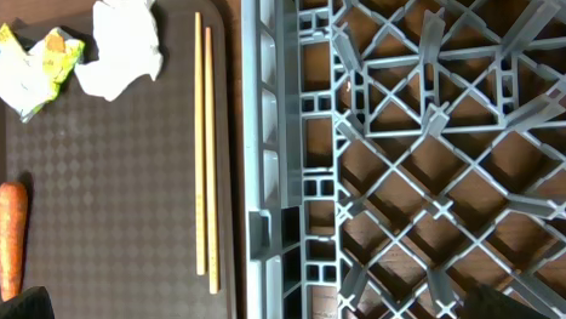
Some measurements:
Which of point (405,57) and point (190,302) is at the front, depth-wise? -> point (405,57)
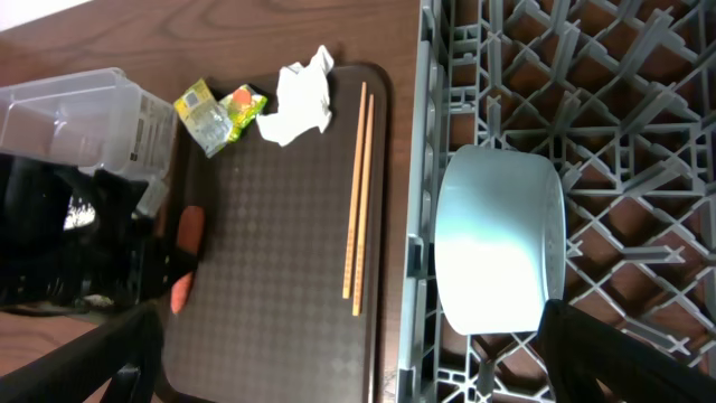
Which of point (318,186) and point (572,232) is at the front, depth-wise? -> point (572,232)
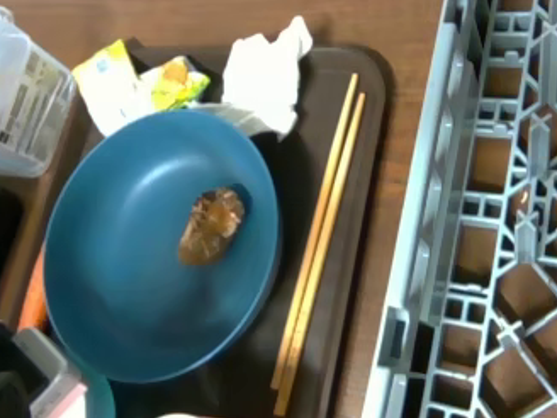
Which of point (313,310) and point (503,340) is at the front, depth-wise? -> point (503,340)
